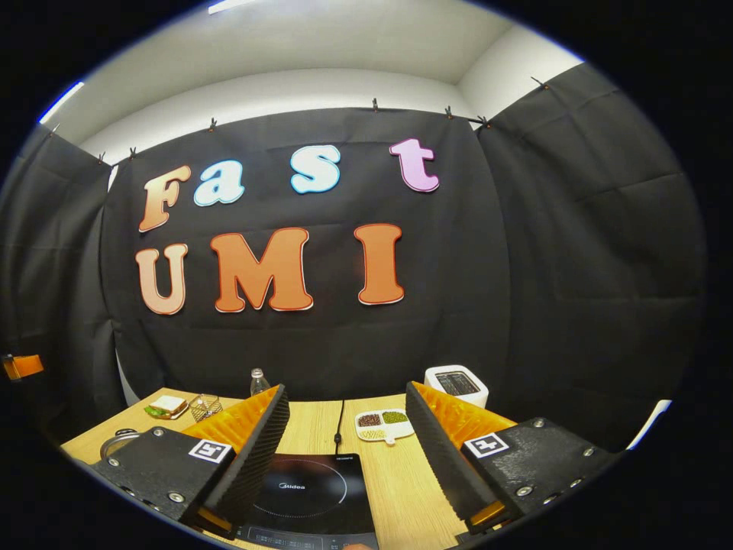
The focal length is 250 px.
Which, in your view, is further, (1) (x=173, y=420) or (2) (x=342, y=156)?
(2) (x=342, y=156)

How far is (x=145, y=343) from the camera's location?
0.730 meters

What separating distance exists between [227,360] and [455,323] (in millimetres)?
879

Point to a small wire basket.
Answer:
(203, 406)

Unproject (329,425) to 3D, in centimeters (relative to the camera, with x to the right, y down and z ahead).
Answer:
(-9.6, 49.7, 58.1)

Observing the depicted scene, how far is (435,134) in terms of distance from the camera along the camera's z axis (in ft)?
3.116

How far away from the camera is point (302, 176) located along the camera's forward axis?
85.3 centimetres

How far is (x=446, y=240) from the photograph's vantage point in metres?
0.889

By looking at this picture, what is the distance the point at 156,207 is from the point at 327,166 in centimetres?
82.4

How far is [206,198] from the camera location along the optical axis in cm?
80.4

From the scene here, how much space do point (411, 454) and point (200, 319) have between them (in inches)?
34.59

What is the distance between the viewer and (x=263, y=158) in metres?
0.843

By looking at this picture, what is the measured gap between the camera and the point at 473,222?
0.909 metres

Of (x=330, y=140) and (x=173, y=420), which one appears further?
(x=330, y=140)

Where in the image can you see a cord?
(337,435)

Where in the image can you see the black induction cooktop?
(310, 489)

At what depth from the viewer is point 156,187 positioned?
763 millimetres

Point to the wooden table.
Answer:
[398, 481]

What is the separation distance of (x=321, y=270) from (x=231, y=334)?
0.431m

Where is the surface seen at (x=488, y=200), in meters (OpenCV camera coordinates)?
(0.540, -0.367, 0.930)
